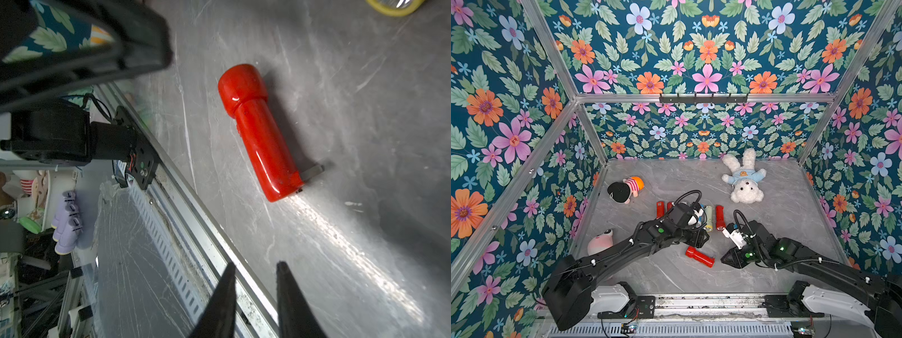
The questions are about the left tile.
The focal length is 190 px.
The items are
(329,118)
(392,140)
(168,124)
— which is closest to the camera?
(392,140)

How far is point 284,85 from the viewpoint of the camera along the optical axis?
18.1 cm

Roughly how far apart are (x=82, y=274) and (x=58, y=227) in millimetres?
173

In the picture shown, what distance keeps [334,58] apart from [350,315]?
19.8 centimetres

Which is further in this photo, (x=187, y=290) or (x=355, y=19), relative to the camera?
(x=187, y=290)

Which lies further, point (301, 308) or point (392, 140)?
point (392, 140)

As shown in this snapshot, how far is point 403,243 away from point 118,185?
0.50m

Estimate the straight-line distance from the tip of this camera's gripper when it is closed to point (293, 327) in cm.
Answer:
3.7

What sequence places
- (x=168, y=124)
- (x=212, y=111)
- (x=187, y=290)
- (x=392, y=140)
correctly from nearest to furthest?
1. (x=392, y=140)
2. (x=212, y=111)
3. (x=187, y=290)
4. (x=168, y=124)

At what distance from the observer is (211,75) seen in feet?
0.84

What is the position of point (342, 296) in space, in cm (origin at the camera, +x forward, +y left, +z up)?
(14.6, -9.7, -9.8)

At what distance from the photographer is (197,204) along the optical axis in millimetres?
275

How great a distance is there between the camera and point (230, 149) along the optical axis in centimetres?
23.1

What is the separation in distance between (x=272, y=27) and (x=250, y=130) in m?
0.11

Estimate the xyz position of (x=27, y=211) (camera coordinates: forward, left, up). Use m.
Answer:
(0.756, 0.667, -0.135)

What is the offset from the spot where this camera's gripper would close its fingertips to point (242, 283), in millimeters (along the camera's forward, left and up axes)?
(124, -7, -74)

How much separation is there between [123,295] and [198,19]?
51.5cm

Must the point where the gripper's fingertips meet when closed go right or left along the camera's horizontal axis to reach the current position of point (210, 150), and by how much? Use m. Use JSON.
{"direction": "left", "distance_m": 0.031}

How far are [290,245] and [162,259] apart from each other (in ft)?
0.80

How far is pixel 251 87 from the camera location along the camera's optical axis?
0.540 feet

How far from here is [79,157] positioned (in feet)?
1.09

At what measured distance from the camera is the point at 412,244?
11.5 cm

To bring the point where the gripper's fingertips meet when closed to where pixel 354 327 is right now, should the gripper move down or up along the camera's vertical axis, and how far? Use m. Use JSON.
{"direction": "down", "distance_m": 0.069}

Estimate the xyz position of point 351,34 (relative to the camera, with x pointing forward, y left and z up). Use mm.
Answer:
(139, -102, 102)

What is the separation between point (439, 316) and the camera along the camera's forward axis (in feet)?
0.35

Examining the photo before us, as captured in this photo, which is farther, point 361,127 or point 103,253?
point 103,253

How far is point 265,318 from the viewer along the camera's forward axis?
198mm
